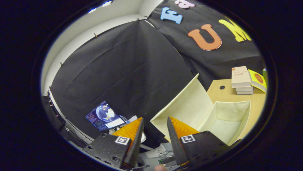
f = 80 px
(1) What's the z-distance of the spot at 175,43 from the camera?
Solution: around 30.7 inches
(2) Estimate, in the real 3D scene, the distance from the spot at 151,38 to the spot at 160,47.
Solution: around 6.9 inches
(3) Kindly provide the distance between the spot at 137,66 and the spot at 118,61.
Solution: around 8.3 inches
